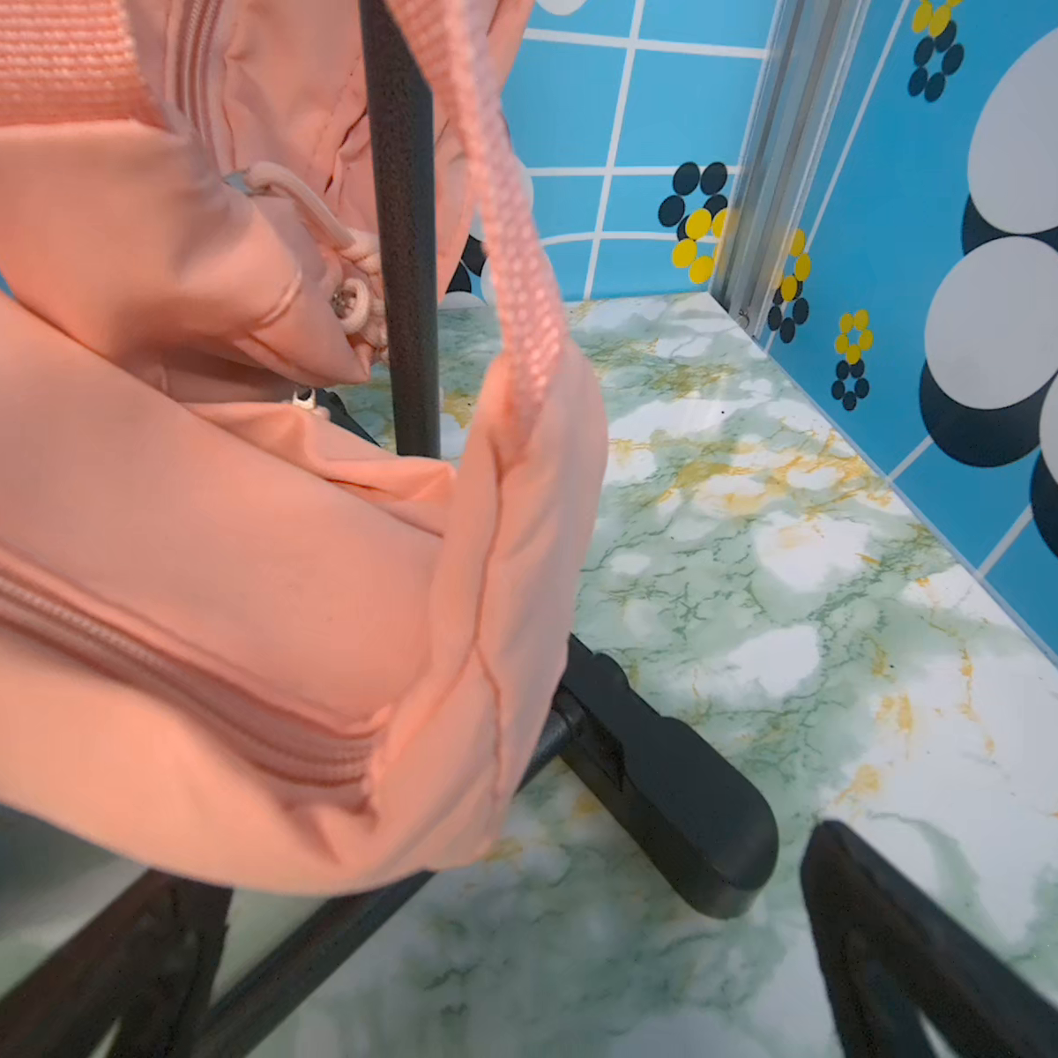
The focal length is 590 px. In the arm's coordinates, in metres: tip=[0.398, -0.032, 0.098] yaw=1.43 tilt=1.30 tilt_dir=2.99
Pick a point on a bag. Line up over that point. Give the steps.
Bag: pixel (10, 534)
Spot straight below the gripper: (492, 990)
Gap right in the picture ~ -0.094 m
Gap up in the picture ~ 0.041 m
Picture right, in the arm's axes = (cos(yaw), sin(yaw)) = (cos(1.43), sin(1.43)) = (0.140, 0.990)
Picture up, in the arm's axes = (-sin(yaw), cos(yaw)) = (-0.990, 0.140)
Move = gap right * picture right + gap up * picture up = -0.094 * (0.140, 0.990) + 0.041 * (-0.990, 0.140) = (-0.054, -0.087) m
Target = tip + move = (0.398, -0.032) + (-0.054, -0.087) = (0.344, -0.119) m
Length of the move = sqrt((-0.054)**2 + (-0.087)**2) = 0.102 m
Lined up already (within 0.02 m)? 0.102 >= 0.02, so no
